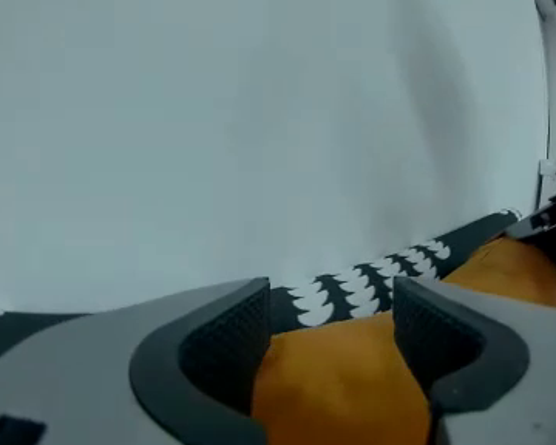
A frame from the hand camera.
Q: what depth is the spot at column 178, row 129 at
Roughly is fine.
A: 24 centimeters or so.
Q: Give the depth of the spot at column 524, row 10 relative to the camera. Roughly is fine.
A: 39 centimeters from the camera.
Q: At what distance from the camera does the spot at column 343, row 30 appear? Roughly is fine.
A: Depth: 25 centimeters.
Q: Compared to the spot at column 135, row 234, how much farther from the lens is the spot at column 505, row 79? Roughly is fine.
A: I'd say 17 centimeters.
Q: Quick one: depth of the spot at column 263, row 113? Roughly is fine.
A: It's 26 centimeters away.
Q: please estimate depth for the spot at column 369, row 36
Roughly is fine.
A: About 27 centimeters.
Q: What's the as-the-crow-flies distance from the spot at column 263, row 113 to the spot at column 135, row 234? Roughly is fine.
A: Around 20 centimeters.
